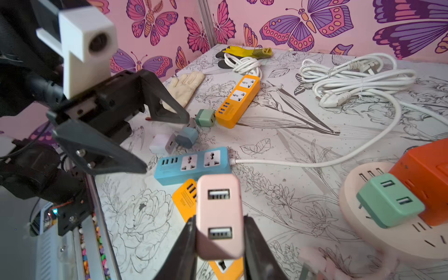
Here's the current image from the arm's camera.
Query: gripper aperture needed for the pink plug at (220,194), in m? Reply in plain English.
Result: A gripper closing on the pink plug at (220,194) needs an opening of about 0.025m.
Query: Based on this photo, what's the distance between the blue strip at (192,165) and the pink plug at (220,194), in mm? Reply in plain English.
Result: Going straight from the blue strip at (192,165) to the pink plug at (220,194) covers 239mm.
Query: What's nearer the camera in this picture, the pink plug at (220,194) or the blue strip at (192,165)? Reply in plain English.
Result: Of the blue strip at (192,165) and the pink plug at (220,194), the one nearer the lens is the pink plug.
